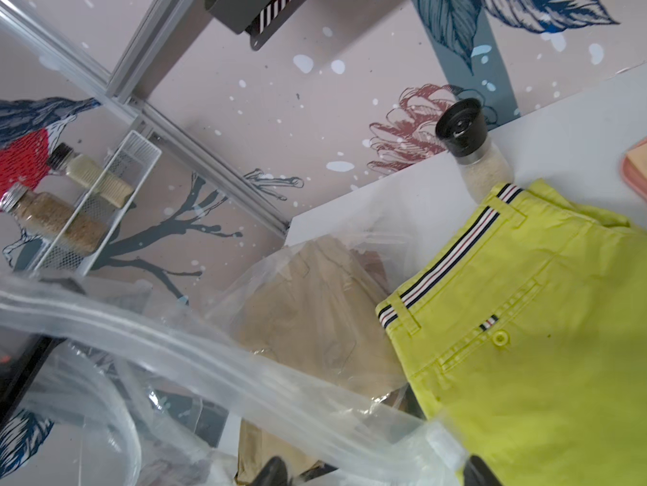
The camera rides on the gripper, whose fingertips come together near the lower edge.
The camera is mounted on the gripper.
**Tell me whether the yellow trousers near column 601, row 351 is left or right of the end effector.**
Right.

**How much does the wrist need to advance for the fingertips to be even with the yellow trousers?**
153 millimeters.

